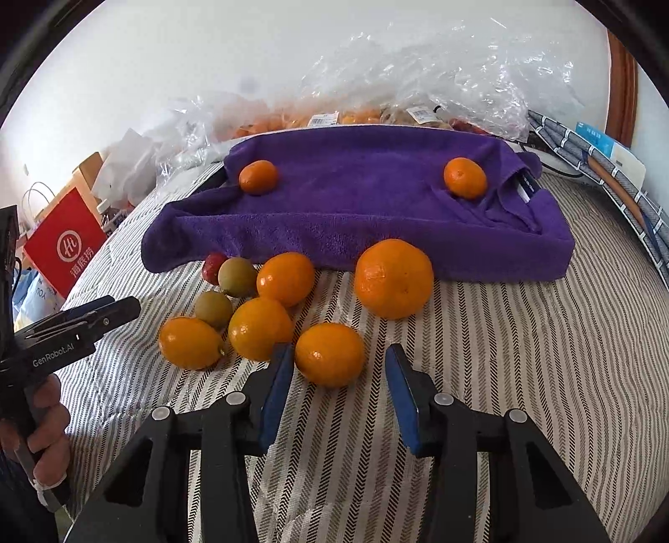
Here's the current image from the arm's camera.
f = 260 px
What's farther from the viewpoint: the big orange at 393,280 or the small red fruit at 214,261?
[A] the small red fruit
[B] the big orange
A

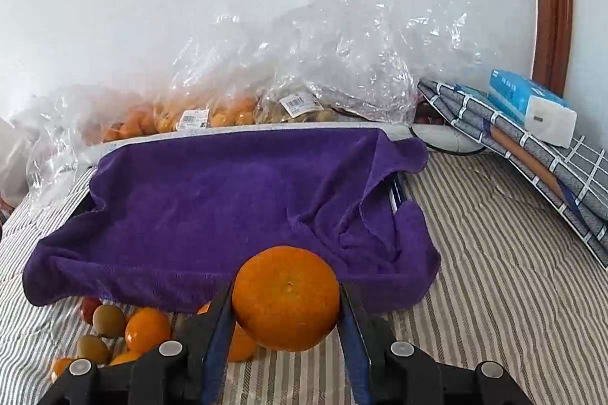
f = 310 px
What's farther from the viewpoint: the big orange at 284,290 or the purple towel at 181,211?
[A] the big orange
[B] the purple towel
B

